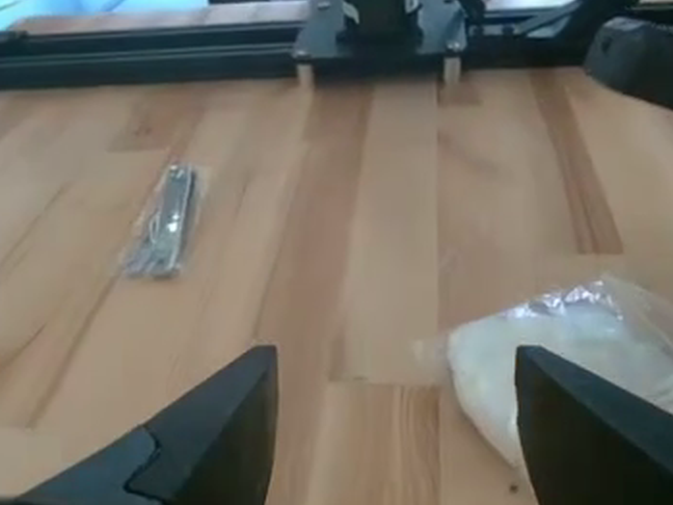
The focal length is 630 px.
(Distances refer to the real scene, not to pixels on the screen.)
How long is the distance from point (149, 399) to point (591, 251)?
207 millimetres

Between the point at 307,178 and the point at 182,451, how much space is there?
0.31m

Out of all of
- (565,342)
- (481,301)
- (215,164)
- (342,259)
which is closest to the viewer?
(565,342)

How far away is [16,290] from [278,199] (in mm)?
141

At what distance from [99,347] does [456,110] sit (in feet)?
0.87

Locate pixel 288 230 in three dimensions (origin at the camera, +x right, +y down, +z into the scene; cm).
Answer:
(-2.5, -1.1, 32.8)

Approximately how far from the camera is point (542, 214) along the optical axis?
31.6cm

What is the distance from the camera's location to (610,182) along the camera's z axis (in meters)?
0.33

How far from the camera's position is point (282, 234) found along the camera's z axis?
0.33 metres

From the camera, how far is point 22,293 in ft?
1.01

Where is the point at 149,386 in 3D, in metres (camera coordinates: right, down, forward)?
(-0.076, 0.054, 0.254)

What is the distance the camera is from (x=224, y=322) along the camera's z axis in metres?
0.28

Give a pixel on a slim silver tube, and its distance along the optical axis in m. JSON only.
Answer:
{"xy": [162, 222], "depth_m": 0.338}

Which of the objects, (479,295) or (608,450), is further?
(479,295)

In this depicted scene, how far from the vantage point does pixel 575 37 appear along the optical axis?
1.447 ft

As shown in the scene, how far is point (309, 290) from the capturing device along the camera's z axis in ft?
0.95

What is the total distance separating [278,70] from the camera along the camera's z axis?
48.1 centimetres

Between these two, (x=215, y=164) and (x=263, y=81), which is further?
(x=263, y=81)
